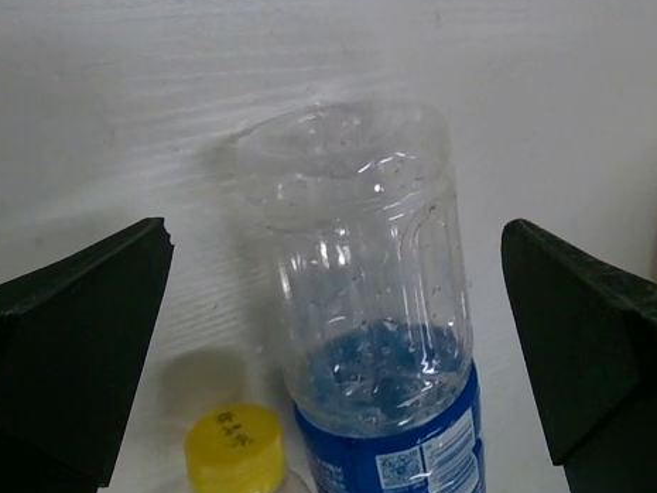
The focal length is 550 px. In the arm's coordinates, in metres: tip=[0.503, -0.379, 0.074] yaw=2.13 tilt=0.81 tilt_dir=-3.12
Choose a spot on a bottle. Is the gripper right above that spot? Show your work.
Bottle: pixel (346, 185)
Where the gripper would land: (274, 191)
Error right in the image: about 0.027 m
Error up in the image: about -0.002 m
Image right, in the arm's axes = (cos(yaw), sin(yaw)) = (cos(2.13), sin(2.13)) = (-0.531, 0.848)
Image up, in the arm's axes = (-sin(yaw), cos(yaw)) = (-0.848, -0.531)
Move = error right * image right + error up * image up = 0.027 * (-0.531, 0.848) + (-0.002) * (-0.848, -0.531) = (-0.013, 0.024) m
Goal = tip + move = (0.503, -0.379) + (-0.013, 0.024) = (0.490, -0.355) m
Distance to move = sqrt((-0.013)^2 + 0.024^2) = 0.027 m
Lined up (within 0.02 m)? 0.027 >= 0.02, so no
